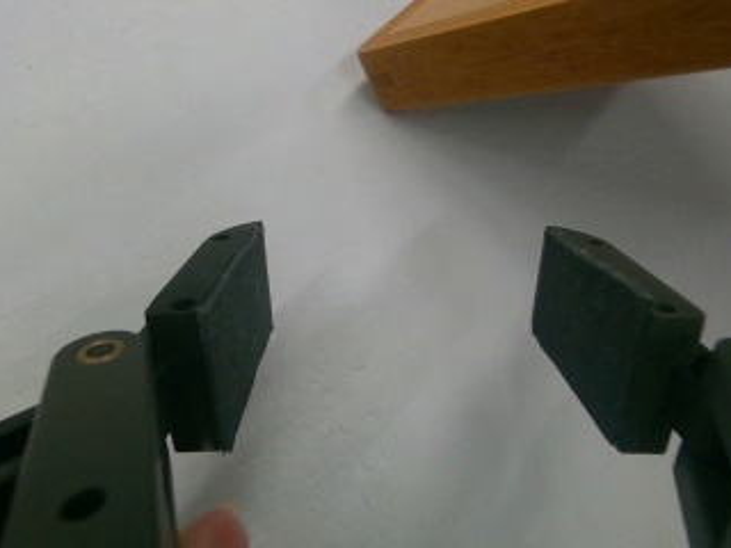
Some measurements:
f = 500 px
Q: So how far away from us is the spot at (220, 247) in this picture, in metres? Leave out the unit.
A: 0.091
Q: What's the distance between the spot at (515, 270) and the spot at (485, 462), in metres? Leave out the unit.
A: 0.053
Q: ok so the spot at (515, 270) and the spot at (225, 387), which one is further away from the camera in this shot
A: spot at (515, 270)
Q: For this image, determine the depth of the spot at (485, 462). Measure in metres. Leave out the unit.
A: 0.116
